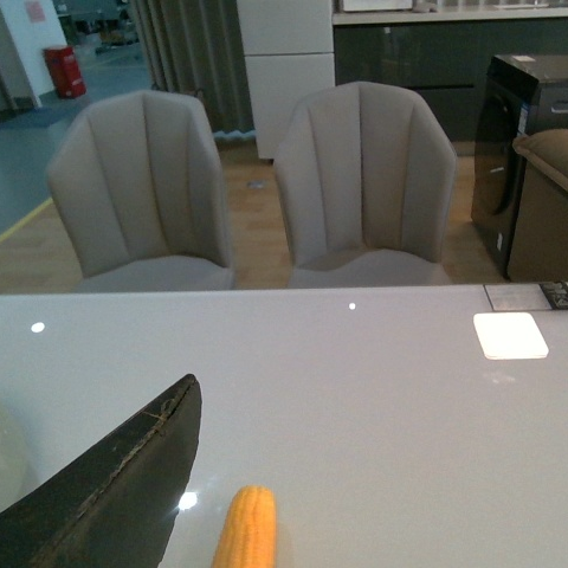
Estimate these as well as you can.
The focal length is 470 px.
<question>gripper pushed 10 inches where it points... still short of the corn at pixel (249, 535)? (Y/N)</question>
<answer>N.</answer>
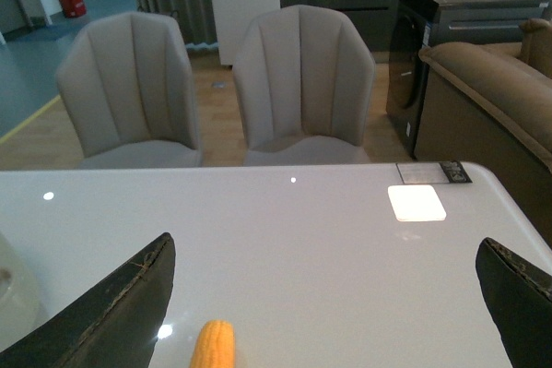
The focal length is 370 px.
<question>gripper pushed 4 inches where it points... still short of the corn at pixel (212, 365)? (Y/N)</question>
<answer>Y.</answer>
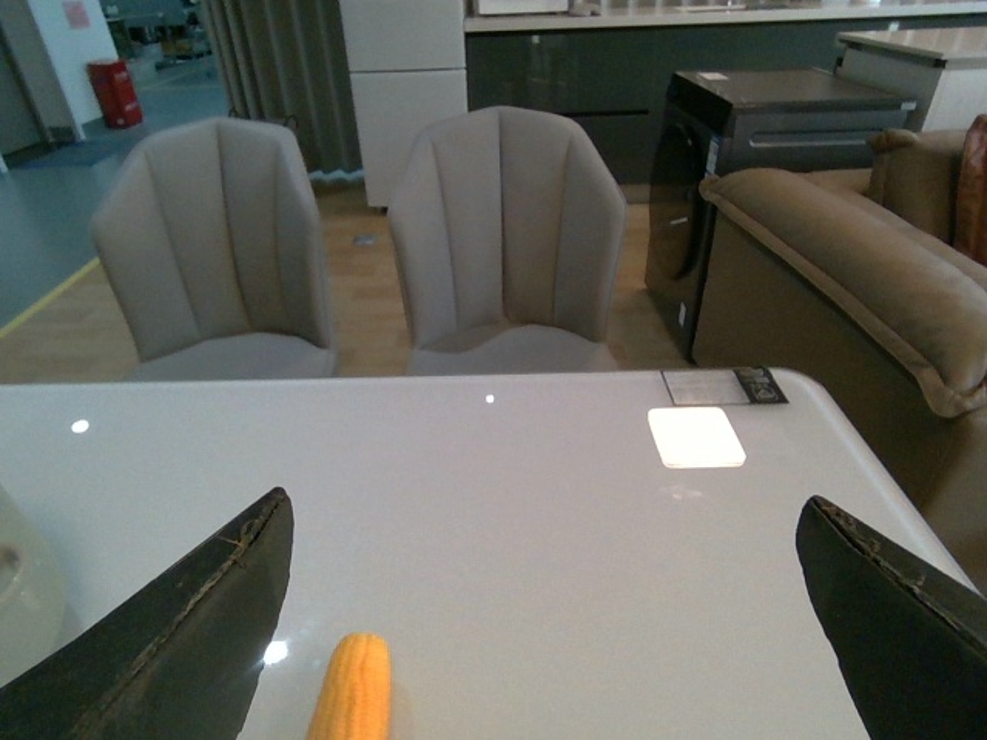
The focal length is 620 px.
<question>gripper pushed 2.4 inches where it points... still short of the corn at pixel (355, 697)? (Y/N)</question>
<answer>Y.</answer>
